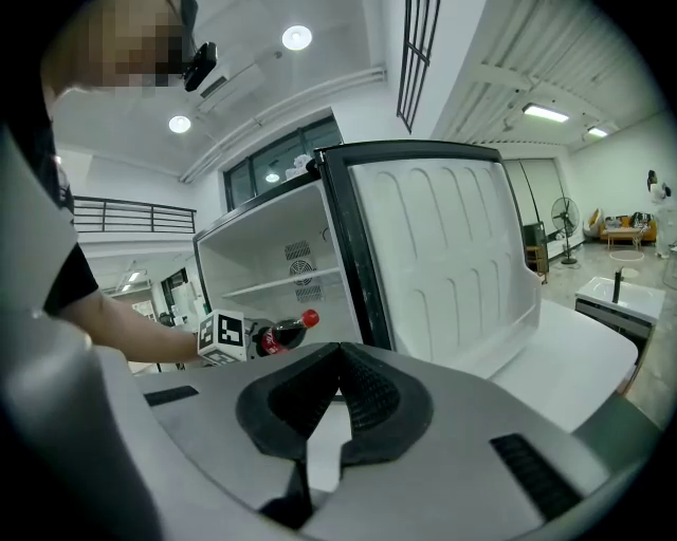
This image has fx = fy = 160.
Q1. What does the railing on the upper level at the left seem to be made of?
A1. Dark-painted metal

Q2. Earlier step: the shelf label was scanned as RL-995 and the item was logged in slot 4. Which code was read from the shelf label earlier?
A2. The shelf label was scanned as RL-995.

Q3. In this image, which is closer: the fridge door at column 444, row 254 or pixel column 312, row 198?
A3. It looks like the fridge door at column 444, row 254 is nearer.

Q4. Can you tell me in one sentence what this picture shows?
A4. A wide-angle gripper view shows a person's arm near a cola bottle with a red cap, beside a small white appliance with shelves inside, in a bright, high-ceilinged room.

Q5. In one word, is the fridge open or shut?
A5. Open

